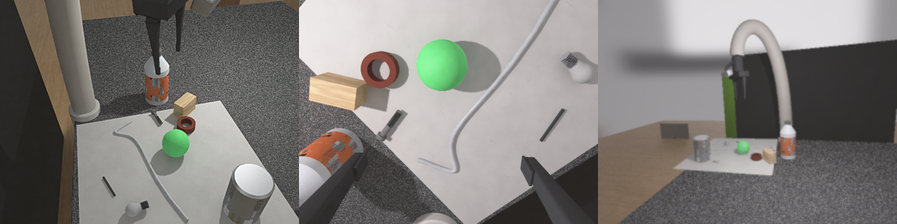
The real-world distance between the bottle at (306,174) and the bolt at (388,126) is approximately 130 mm.
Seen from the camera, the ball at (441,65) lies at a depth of 313 mm.
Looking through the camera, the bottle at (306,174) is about 304 mm away.
